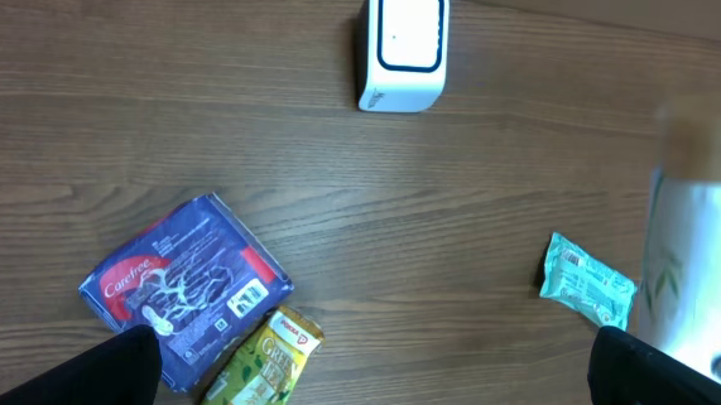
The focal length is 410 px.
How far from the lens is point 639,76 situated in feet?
2.00

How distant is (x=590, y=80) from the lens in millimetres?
581

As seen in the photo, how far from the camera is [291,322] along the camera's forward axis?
37.6cm

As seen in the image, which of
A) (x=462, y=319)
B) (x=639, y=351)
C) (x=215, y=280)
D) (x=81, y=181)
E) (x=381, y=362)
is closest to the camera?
(x=639, y=351)

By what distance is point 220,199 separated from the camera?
1.383ft

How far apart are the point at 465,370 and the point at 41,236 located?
17.79 inches

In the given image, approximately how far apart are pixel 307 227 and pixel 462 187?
0.20 meters

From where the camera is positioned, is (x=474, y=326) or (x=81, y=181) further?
(x=474, y=326)

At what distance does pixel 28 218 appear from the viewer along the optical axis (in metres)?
0.38

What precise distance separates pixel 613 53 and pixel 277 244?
1.843ft

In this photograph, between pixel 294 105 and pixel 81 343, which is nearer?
pixel 81 343

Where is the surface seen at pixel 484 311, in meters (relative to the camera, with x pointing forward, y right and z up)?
(0.484, 0.148, -0.129)

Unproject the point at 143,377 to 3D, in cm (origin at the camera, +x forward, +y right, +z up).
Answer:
(8.5, -4.5, -3.7)

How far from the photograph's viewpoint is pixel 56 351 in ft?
1.20

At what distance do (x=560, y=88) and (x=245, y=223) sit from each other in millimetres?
457

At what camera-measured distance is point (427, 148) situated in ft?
1.62

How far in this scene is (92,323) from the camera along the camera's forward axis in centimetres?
37.6

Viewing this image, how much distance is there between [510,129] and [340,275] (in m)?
0.29

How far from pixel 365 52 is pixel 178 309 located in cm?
30.4

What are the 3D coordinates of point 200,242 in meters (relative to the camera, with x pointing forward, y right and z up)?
(0.358, -0.139, -0.035)

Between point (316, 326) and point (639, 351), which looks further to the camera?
point (316, 326)

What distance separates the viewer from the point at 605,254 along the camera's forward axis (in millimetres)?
545

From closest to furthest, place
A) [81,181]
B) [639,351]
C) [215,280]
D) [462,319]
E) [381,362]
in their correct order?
[639,351] < [215,280] < [81,181] < [381,362] < [462,319]
